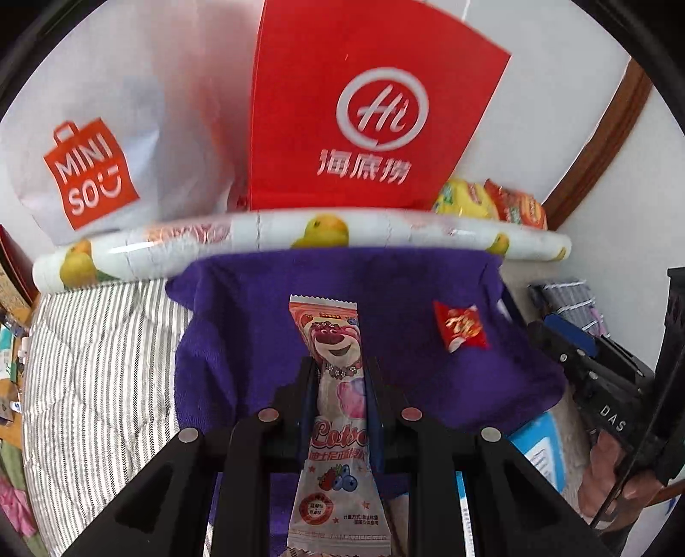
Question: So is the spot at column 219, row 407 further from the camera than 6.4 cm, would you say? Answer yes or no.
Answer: yes

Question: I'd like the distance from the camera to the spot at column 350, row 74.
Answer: The depth of the spot at column 350, row 74 is 15.1 cm.

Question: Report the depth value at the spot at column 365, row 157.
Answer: In this image, the depth of the spot at column 365, row 157 is roughly 22.8 cm.

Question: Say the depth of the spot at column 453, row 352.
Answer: The spot at column 453, row 352 appears at a camera distance of 23.9 cm.

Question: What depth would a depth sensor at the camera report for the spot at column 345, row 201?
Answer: The estimated depth of the spot at column 345, row 201 from the camera is 27.1 cm.

